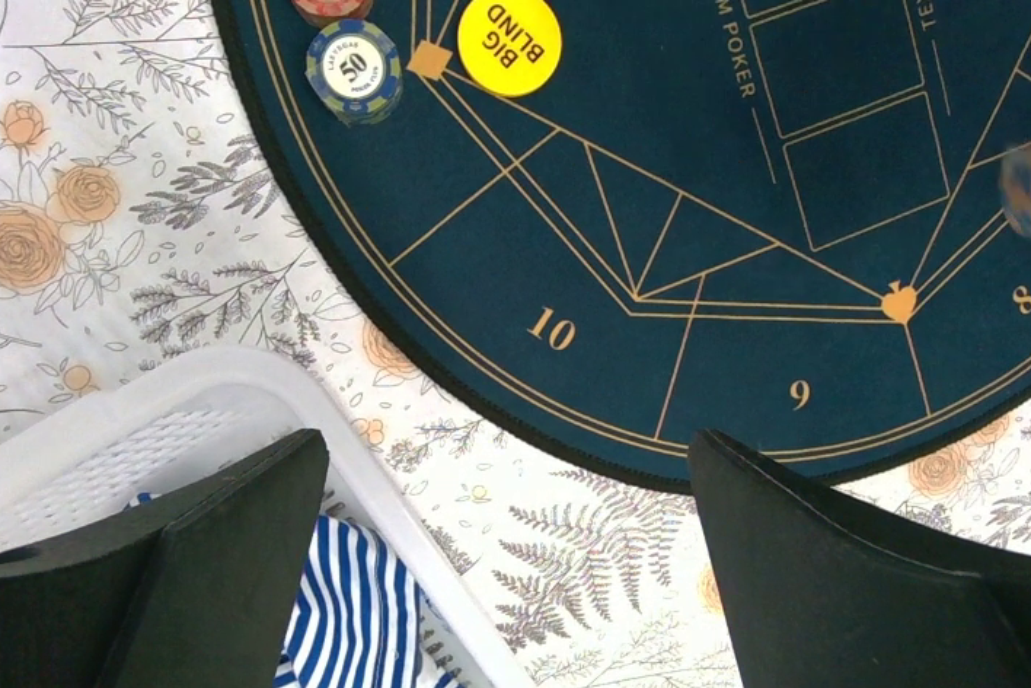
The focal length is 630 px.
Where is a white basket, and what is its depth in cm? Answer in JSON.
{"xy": [146, 436], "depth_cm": 23.5}
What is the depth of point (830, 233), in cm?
34.2
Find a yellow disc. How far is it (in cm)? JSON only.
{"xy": [510, 43], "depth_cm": 30.1}
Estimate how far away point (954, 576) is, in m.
0.06
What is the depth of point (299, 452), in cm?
12.9
